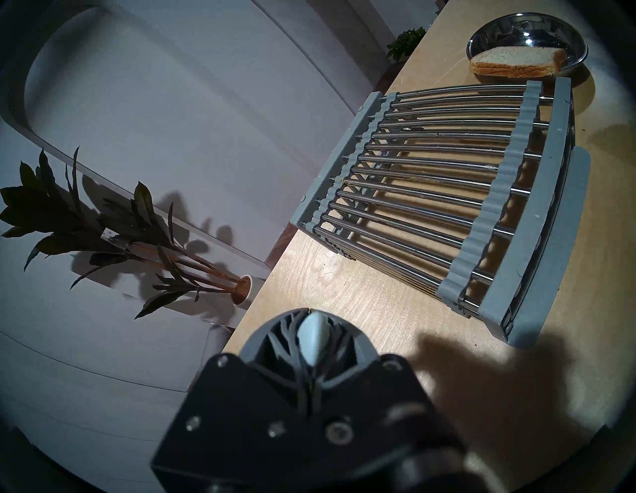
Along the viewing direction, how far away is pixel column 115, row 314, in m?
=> approx. 1.385 metres
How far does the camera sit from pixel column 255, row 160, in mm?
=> approx. 1620 millimetres
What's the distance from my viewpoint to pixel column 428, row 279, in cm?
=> approx. 16.6 centimetres
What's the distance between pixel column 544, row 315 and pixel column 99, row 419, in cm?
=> approx. 242.4 centimetres
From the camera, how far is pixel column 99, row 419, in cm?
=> approx. 131.7 centimetres
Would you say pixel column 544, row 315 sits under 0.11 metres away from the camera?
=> nope
